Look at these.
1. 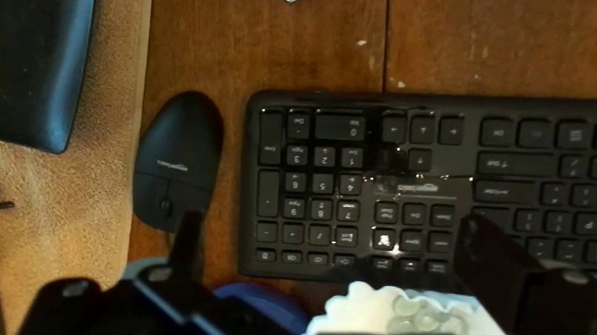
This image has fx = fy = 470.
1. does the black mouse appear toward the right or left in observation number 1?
left
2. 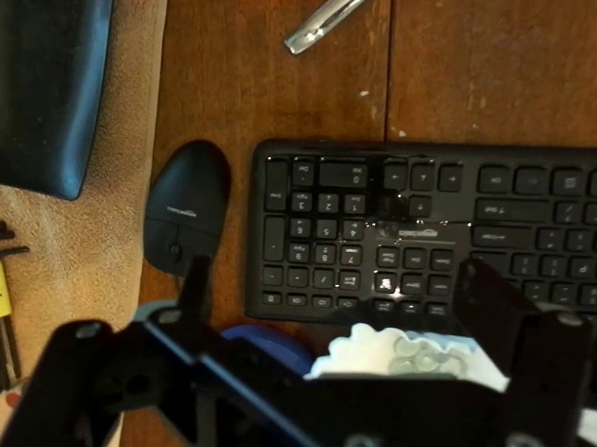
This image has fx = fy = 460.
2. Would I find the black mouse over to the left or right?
left
